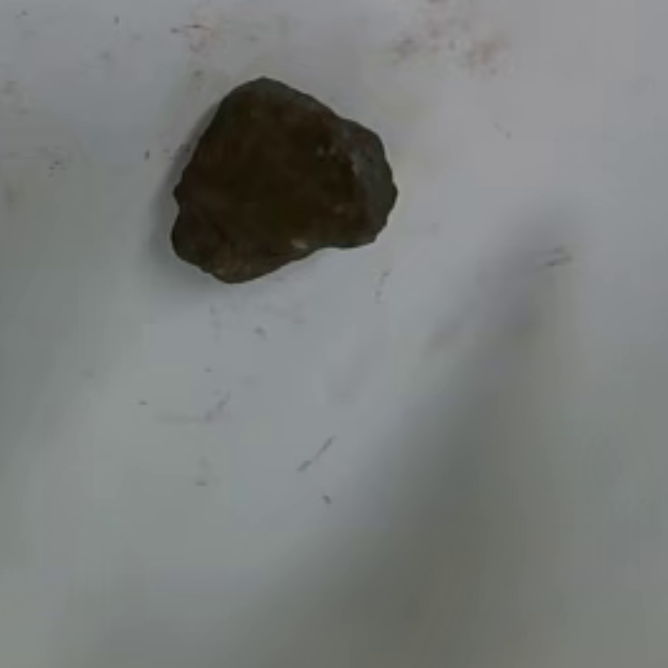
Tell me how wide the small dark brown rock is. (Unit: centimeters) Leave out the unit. 3
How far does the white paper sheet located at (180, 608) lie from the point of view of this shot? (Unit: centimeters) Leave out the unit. 16
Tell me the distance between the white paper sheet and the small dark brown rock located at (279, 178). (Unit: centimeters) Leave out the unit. 8
